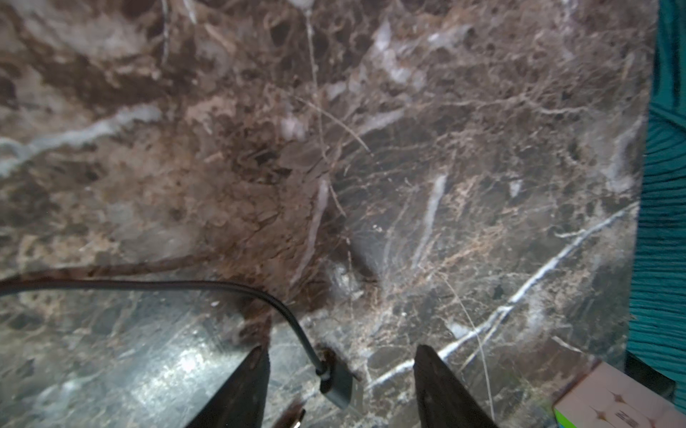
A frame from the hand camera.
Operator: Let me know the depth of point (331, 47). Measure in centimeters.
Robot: about 8.3 cm
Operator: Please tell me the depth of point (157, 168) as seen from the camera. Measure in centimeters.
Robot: about 7.6 cm
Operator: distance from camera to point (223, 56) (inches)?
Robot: about 2.9 in
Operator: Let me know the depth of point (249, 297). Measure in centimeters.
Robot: about 9.5 cm
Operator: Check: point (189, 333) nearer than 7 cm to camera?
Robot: no
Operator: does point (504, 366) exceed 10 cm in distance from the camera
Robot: yes
